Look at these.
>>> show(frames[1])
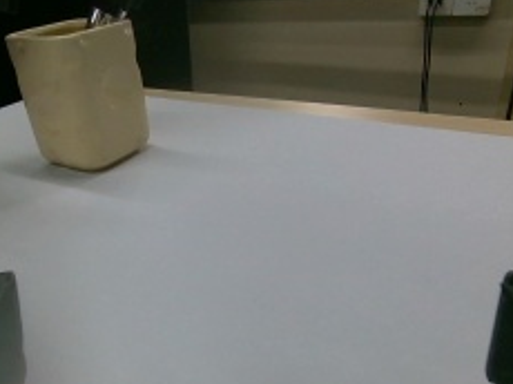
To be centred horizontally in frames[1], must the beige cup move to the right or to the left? right
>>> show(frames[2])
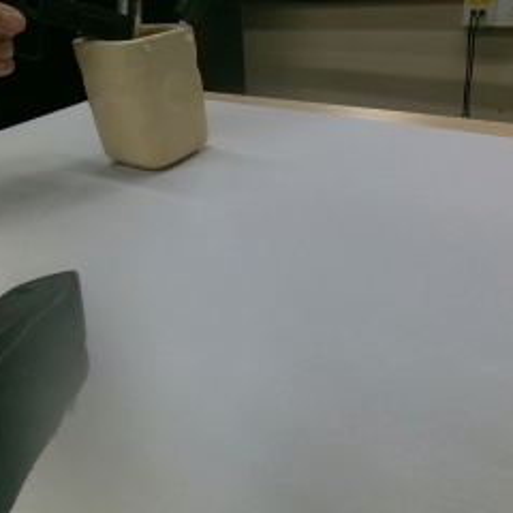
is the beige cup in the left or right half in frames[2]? left
